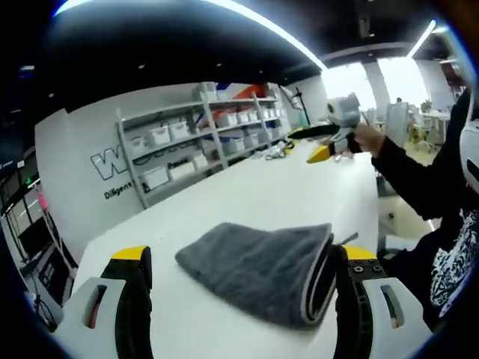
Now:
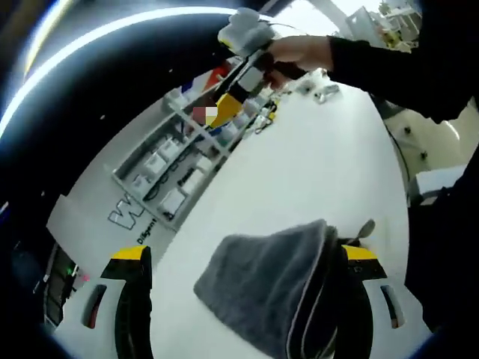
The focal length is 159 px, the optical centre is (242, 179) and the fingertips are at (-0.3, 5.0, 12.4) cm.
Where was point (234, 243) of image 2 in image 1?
[235, 228]
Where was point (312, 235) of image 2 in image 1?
[320, 232]
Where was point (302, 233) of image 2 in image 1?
[309, 230]
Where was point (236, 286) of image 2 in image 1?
[233, 258]
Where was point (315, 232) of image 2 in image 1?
[322, 229]
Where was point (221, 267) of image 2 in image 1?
[218, 242]
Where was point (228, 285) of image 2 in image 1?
[224, 257]
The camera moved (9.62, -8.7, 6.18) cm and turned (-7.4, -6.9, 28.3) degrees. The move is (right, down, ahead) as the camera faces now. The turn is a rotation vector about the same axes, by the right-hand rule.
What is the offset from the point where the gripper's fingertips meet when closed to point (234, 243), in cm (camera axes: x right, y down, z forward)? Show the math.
Match in image 1: (235, 228)
Lens distortion: small
Without the rotation = (235, 228) rotated by (7.4, 6.9, -28.3) degrees = (272, 200)
Shift in y = 200 − 243 = -43 px
Pixels from centre = 200 − 179 = 21 px
Depth = (focal length × move down − pixels from centre × move ahead) / shift = (159 × (-8.7) − 21 × 6.18) / (-43) = (-1383.3 − 129.78) / (-43) = -1513.08 / (-43) = 35.2 cm
Right of the camera ≈ -1.8 cm
Down from the camera ≈ 15.1 cm
Offset = (right, down, depth) − fingertips = (-1.8, 15.1, 35.2) − (-0.3, 5.0, 12.4) = (-1.5, 10.1, 22.8) cm
Between the fingers? no
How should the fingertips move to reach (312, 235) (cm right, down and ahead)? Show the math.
Match in image 1: (320, 232)
Lens distortion: too large to triangulate
Depth by eye ≈ 16.3 cm
Right of the camera ≈ 8.1 cm
Down from the camera ≈ 6.6 cm
Offset = (right, down, depth) − fingertips = (8.1, 6.6, 16.3) − (-0.3, 5.0, 12.4) = (8.4, 1.6, 3.9) cm
Between the fingers? no
